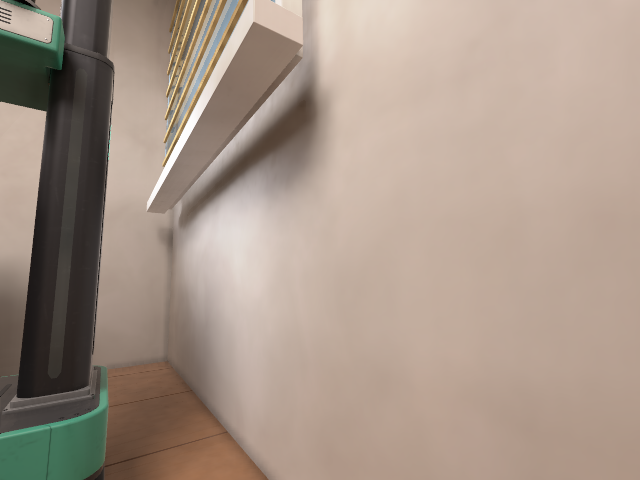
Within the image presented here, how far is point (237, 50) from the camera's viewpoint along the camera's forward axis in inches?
23.70

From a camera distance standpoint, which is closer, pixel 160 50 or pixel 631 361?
pixel 631 361

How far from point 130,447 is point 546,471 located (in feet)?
3.561

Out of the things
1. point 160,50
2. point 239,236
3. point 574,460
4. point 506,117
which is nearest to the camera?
point 574,460

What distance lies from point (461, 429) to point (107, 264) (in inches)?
82.71

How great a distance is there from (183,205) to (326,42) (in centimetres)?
148.1

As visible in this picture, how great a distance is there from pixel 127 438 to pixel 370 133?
116.2cm

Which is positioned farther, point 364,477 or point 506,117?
point 364,477

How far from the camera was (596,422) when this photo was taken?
0.275 meters

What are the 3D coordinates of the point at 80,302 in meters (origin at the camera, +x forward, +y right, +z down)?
(0.648, -0.494, 0.129)

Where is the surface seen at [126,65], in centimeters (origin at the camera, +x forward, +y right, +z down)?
(208.6, -128.6, -116.0)

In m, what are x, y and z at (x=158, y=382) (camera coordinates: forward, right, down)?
(1.566, -0.806, 0.711)

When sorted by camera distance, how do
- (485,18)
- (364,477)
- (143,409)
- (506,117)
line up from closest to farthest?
(506,117)
(485,18)
(364,477)
(143,409)

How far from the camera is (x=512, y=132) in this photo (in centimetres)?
34.8

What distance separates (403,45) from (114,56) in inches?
91.64

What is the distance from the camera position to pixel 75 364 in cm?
63.1

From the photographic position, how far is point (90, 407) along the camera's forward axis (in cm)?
58.7

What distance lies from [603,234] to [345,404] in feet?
1.482

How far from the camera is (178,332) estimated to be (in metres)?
1.776

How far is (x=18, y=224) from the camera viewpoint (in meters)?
1.692

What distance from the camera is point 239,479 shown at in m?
0.774

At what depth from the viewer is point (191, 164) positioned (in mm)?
1163

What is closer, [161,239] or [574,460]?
[574,460]
